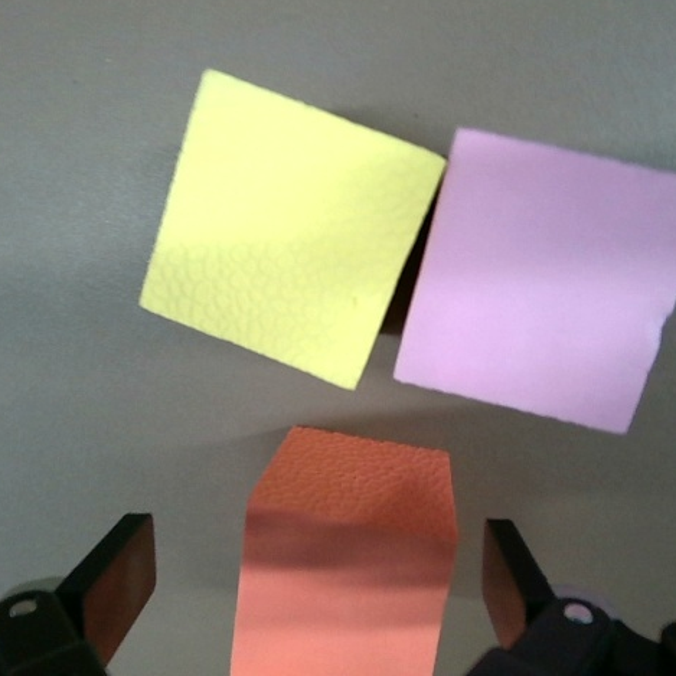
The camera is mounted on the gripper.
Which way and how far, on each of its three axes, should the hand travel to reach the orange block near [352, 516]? right by 0.010 m, up by 0.013 m and back by 0.008 m
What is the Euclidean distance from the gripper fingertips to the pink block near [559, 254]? 0.106 m
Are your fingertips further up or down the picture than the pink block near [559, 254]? down
